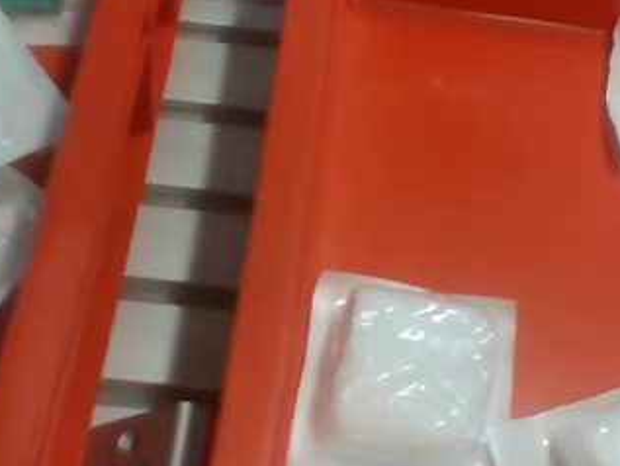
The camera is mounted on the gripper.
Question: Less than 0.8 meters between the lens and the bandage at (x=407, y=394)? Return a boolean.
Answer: true

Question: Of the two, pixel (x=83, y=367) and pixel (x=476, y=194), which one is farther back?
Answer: pixel (x=476, y=194)

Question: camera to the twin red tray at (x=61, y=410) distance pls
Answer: 0.322 meters

